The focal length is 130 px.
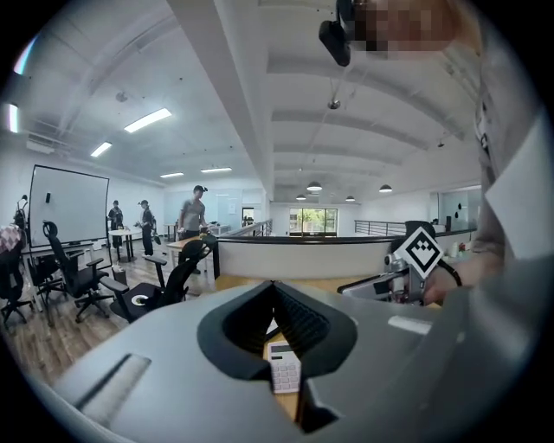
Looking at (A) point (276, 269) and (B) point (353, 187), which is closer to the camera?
(A) point (276, 269)

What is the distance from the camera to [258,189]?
587.5 centimetres

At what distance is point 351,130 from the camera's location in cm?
327.2

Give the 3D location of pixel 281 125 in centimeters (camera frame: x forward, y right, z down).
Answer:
(335.4, 20.6, -282.4)

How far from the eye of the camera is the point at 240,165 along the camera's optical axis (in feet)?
18.901

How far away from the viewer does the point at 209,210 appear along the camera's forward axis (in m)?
5.784

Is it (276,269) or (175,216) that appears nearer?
(276,269)

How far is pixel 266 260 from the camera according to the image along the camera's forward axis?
34.04 inches

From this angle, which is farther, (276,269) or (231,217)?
(231,217)

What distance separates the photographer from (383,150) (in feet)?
13.146

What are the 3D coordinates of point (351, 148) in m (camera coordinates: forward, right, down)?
(4.309, 3.027, -2.830)

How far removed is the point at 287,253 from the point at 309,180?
6.251 m

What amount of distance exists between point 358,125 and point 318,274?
4.451 meters

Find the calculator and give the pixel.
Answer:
(283, 368)

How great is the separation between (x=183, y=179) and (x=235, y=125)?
236.19 inches

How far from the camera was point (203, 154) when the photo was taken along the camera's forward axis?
4813mm

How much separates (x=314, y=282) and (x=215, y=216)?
5889 millimetres

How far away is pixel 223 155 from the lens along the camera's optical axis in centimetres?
502.3
